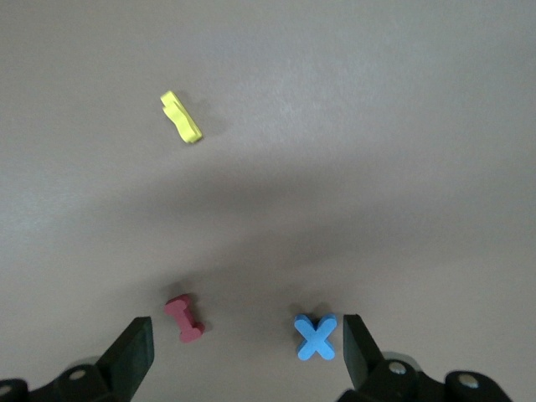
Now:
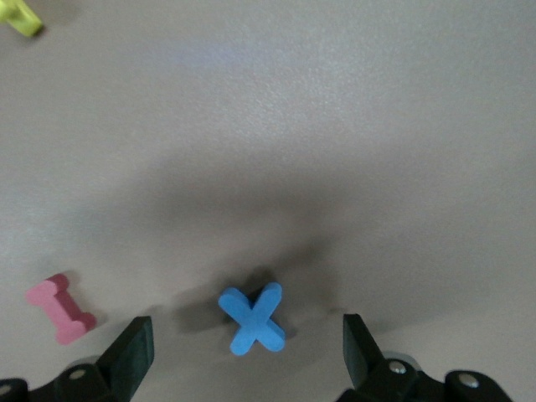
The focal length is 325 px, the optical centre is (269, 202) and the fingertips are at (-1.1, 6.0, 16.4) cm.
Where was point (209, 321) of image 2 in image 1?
[283, 335]
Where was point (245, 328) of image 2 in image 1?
[310, 343]
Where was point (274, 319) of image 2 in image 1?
[329, 338]
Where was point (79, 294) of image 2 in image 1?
[196, 309]
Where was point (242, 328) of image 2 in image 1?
[307, 343]
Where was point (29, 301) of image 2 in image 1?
[166, 312]
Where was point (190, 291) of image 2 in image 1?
[272, 314]
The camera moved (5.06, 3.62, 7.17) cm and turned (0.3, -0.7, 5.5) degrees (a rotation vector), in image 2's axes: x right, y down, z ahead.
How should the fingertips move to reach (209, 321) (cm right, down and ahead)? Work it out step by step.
Match in image 1: (283, 335)
Lens distortion: small
Corrected for the turn = (283, 335) rotated by (-0.3, 0.7, -5.5) degrees = (300, 335)
Parallax in x = 300 - 209 = 91 px
Pixels from centre = 300 - 269 = 31 px
Depth = (focal length * move right - pixels from centre * move ahead) / parallax = (325 * 5.06 - 31 * 7.17) / 91 = (1644.5 - 222.27) / 91 = 1422.23 / 91 = 15.6 cm
Right of the camera = (x - centre x) * depth / focal length = (209 - 269) * 15.6 / 325 = -2.9 cm
Down from the camera = (y - centre y) * depth / focal length = (321 - 202) * 15.6 / 325 = 5.7 cm
Offset = (right, down, depth) - fingertips = (-2.9, 5.7, 15.6) - (-1.1, 6.0, 16.4) = (-1.8, -0.3, -0.8) cm
Would the fingertips close on that exact spot? yes
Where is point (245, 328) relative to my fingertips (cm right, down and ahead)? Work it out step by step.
Match in image 1: (310, 343)
Lens distortion: small
Corrected for the turn = (310, 343) rotated by (-0.3, 0.7, -5.5) degrees = (328, 340)
Parallax in x = 328 - 245 = 83 px
Pixels from centre = 328 - 269 = 59 px
Depth = (focal length * move right - pixels from centre * move ahead) / parallax = (325 * 5.06 - 59 * 7.17) / 83 = (1644.5 - 423.03) / 83 = 1221.47 / 83 = 14.7 cm
Right of the camera = (x - centre x) * depth / focal length = (245 - 269) * 14.7 / 325 = -1.1 cm
Down from the camera = (y - centre y) * depth / focal length = (328 - 202) * 14.7 / 325 = 5.7 cm
Offset = (right, down, depth) - fingertips = (-1.1, 5.7, 14.7) - (-1.1, 6.0, 16.4) = (0.0, -0.3, -1.7) cm
Would the fingertips close on that exact spot? yes
